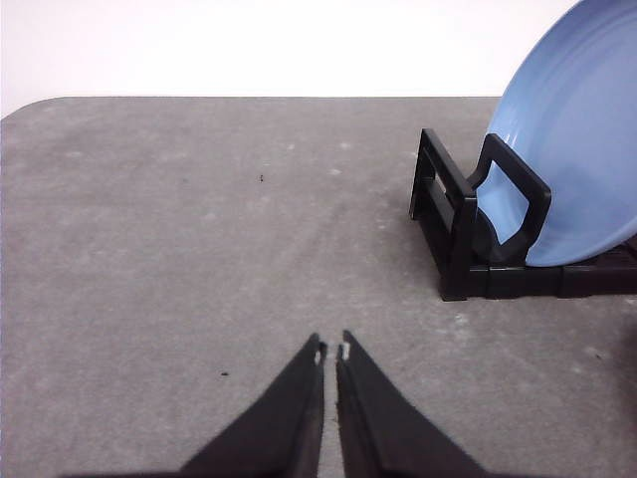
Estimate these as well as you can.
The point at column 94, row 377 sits 25 cm from the camera.
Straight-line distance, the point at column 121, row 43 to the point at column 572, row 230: 63 cm.
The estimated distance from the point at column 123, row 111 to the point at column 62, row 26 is 15 cm.
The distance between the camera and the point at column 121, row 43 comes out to 64 cm.
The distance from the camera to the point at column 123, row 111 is 63 cm.
